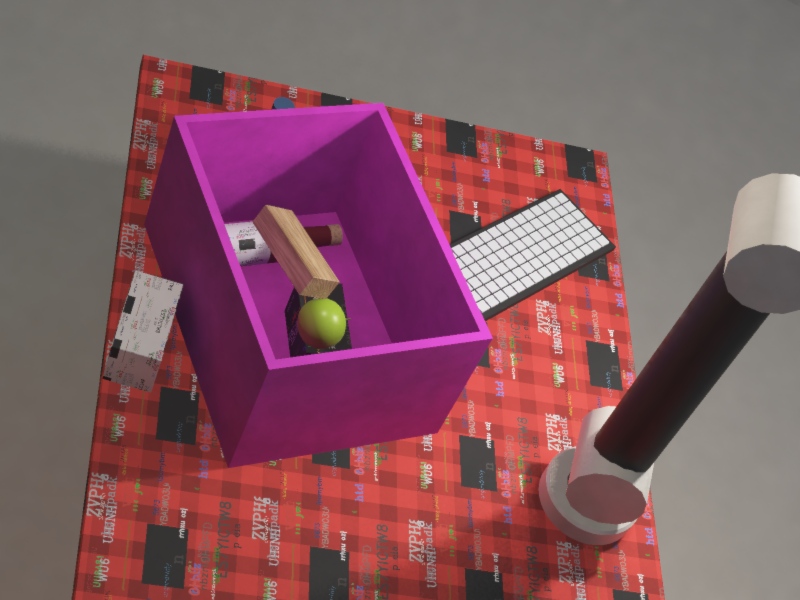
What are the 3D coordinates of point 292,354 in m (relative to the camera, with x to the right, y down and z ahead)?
(-0.144, 0.073, 2.129)

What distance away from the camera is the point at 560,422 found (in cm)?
221.6

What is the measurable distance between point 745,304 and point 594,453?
0.379 meters

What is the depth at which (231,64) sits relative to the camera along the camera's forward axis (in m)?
3.656

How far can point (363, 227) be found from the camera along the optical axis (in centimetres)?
224.9

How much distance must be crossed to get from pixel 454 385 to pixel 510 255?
0.374 m

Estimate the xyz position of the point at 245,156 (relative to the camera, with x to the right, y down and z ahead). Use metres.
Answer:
(-0.208, -0.193, 2.145)

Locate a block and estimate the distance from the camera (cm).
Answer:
(295, 252), 202.6 cm

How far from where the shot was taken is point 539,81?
12.946ft

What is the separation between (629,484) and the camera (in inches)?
78.90

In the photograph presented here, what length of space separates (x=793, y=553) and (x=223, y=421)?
5.503 feet

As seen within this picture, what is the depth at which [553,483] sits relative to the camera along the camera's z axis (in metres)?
2.103

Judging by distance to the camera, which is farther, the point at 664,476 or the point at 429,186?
the point at 664,476

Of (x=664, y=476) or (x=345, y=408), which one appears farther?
(x=664, y=476)

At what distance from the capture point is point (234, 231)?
85.28 inches

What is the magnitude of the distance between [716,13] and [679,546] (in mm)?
1742

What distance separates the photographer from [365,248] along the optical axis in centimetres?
225.0

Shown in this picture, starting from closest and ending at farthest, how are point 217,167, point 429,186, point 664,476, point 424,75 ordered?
point 217,167 → point 429,186 → point 664,476 → point 424,75
